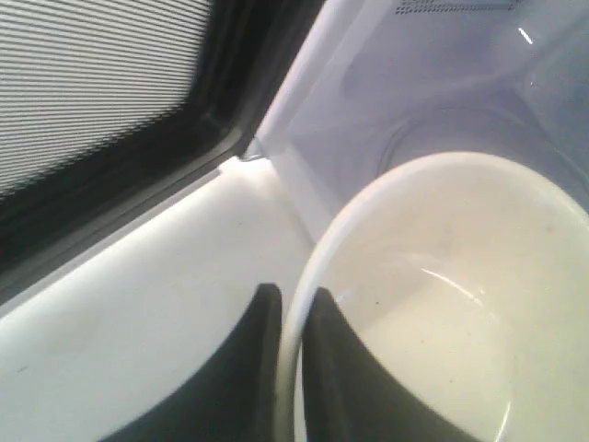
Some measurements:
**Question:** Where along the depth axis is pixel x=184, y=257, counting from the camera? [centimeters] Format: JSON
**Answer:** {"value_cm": 26.5}

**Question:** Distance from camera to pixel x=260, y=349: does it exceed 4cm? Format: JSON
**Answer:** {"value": true}

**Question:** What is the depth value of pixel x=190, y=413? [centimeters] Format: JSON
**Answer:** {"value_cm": 6.4}

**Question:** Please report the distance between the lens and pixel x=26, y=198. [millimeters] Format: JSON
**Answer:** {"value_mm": 251}

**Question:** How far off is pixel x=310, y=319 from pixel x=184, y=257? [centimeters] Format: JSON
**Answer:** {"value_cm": 18.1}

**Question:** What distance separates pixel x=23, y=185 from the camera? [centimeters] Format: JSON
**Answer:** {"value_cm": 25.4}

